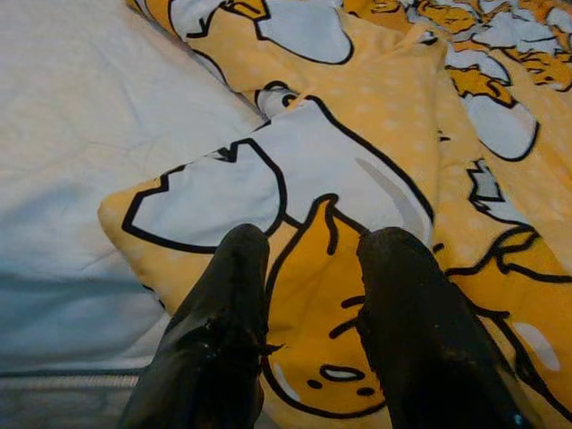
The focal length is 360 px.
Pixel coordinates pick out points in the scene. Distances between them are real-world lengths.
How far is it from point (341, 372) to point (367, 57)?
34.1 cm

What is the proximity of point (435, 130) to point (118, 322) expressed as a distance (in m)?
0.298

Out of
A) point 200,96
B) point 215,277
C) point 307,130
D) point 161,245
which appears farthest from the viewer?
point 200,96

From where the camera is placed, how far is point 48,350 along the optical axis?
265 millimetres

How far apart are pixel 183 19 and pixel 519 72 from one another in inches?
17.83

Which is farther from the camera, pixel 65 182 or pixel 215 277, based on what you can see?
pixel 65 182

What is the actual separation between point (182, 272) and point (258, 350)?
7.21 inches

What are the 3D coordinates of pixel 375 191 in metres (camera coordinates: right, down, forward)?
(0.067, -0.015, 0.271)

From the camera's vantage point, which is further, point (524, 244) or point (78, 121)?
point (78, 121)

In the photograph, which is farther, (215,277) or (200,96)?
(200,96)

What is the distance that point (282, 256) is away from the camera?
25.2 centimetres

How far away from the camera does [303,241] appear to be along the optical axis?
0.841ft

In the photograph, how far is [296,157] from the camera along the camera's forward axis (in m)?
0.289

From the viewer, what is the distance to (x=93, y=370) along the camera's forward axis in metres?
0.279

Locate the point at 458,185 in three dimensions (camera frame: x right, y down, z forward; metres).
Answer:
(0.147, -0.023, 0.307)

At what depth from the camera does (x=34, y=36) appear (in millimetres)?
422

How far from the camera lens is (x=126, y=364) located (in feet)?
0.923

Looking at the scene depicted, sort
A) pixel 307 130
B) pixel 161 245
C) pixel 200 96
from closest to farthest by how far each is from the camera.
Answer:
pixel 161 245
pixel 307 130
pixel 200 96

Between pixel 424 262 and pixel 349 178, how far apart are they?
0.204 metres

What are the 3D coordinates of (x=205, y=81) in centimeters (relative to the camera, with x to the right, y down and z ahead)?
(-9.0, -14.6, 40.6)

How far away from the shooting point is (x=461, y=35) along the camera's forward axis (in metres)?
0.589

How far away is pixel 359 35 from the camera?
0.444 meters

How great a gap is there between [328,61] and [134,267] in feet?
0.982
